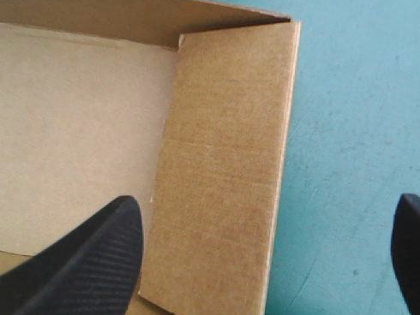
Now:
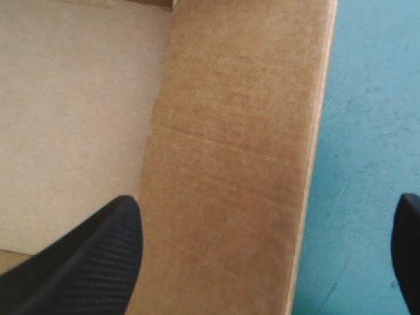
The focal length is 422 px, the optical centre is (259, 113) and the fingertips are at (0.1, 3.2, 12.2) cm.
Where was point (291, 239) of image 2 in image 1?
[269, 207]
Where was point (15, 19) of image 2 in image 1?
[37, 58]
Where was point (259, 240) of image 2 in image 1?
[247, 212]
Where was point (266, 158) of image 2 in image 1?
[251, 153]
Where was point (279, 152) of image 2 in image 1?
[260, 147]
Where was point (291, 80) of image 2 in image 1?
[268, 94]
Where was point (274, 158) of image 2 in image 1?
[257, 151]
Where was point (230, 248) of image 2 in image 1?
[226, 222]
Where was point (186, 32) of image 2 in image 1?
[189, 65]
